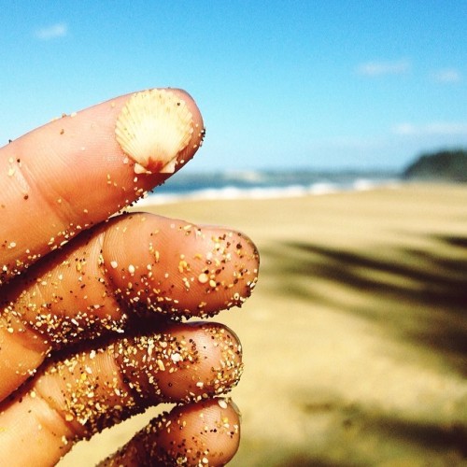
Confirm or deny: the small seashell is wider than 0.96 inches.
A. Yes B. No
B.
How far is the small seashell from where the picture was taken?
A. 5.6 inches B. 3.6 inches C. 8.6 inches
A.
